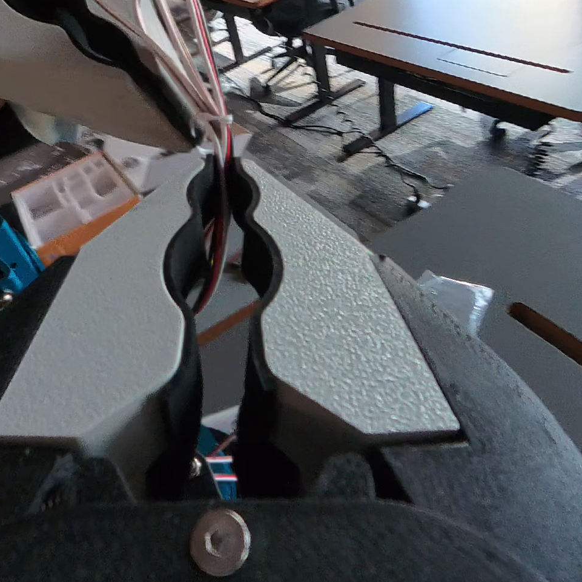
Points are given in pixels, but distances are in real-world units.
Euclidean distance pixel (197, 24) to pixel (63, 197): 1.29m
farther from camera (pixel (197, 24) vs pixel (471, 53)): Pixel (471, 53)
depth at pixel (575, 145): 2.23m
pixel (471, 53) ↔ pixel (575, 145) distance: 0.92m
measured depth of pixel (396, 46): 1.72m
